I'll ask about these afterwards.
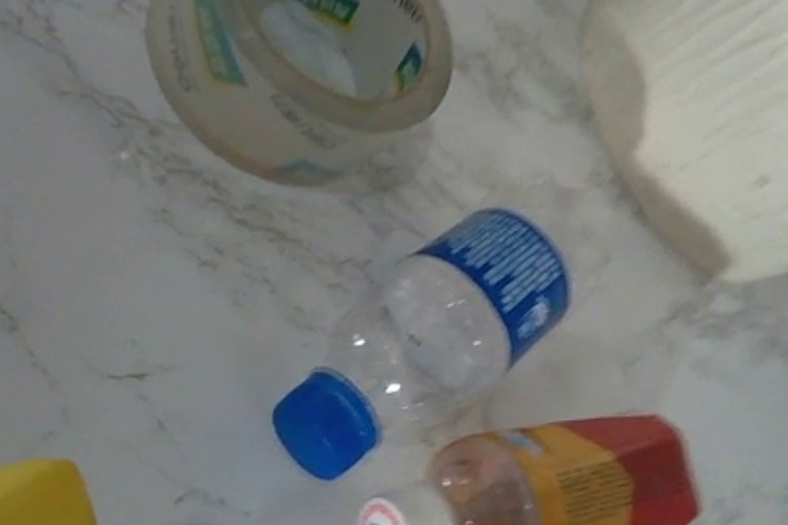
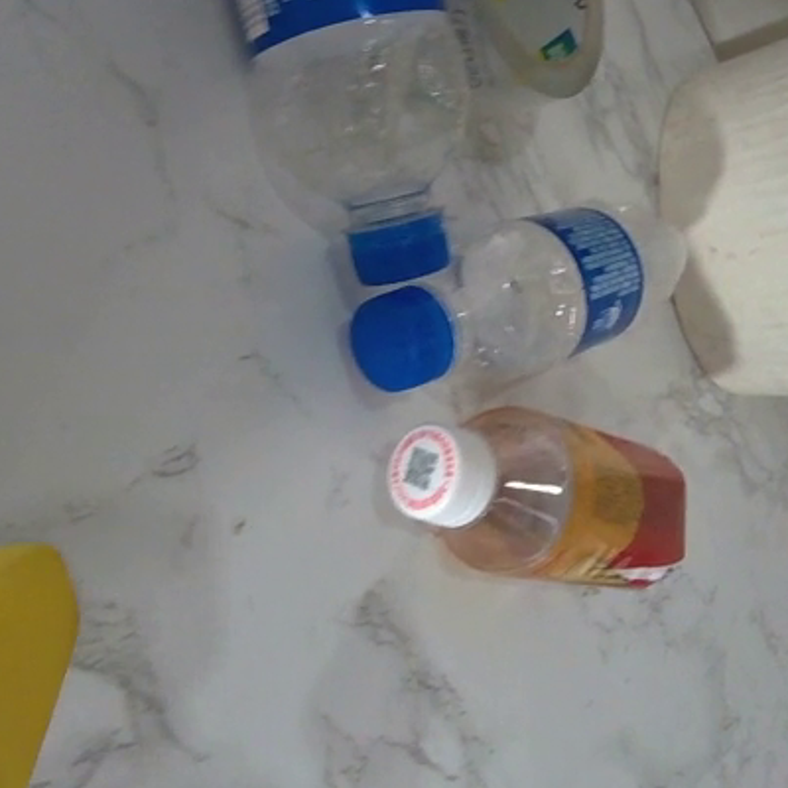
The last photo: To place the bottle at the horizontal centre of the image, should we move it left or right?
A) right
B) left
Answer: B
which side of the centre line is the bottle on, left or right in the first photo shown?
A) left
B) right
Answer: B
